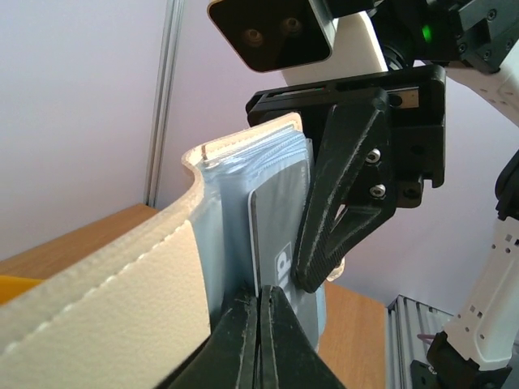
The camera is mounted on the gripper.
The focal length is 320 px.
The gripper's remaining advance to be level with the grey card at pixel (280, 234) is 0.017 m.
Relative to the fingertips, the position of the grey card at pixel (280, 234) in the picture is higher.
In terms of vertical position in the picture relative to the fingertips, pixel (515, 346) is further down.
